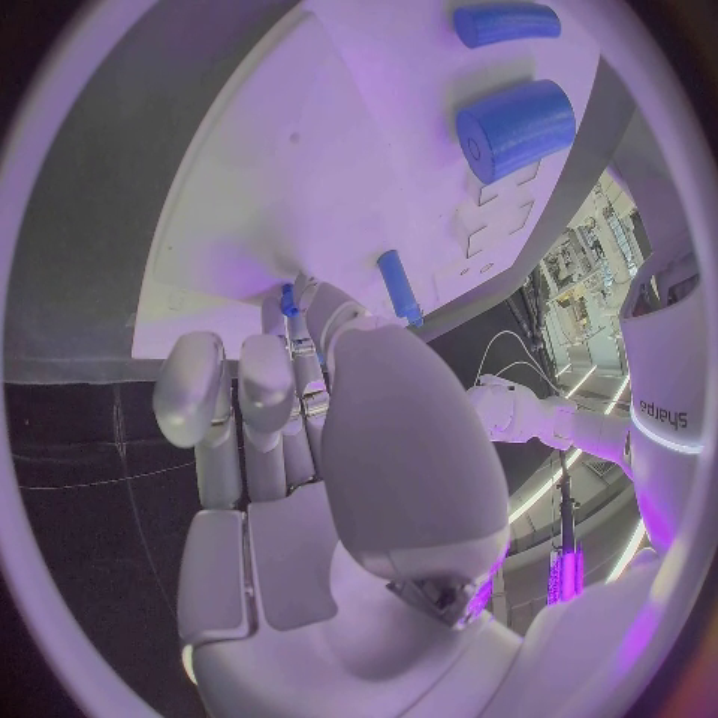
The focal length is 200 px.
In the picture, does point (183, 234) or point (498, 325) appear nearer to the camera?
point (183, 234)

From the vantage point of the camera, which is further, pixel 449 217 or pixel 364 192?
pixel 449 217

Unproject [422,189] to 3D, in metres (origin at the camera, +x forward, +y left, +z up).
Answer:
(0.106, -0.045, 0.086)

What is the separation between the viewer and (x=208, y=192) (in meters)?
0.06

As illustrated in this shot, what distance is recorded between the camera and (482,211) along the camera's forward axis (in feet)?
0.38

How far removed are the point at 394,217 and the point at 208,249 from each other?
11.5cm

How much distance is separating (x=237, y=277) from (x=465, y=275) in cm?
27.3

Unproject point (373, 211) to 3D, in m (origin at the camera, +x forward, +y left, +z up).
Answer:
(0.112, -0.013, 0.073)

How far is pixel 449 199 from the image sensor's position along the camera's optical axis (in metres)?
0.12

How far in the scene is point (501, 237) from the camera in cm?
14.5

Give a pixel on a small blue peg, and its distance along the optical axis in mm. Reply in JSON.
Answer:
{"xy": [287, 299], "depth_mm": 126}

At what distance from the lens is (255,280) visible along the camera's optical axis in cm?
12.4

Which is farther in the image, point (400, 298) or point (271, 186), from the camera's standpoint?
point (400, 298)

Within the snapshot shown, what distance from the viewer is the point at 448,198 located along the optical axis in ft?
0.39

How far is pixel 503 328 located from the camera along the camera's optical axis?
65.8 centimetres

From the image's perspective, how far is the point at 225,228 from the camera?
0.08 meters

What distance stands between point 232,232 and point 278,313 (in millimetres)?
52

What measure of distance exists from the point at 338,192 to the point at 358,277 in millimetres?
79
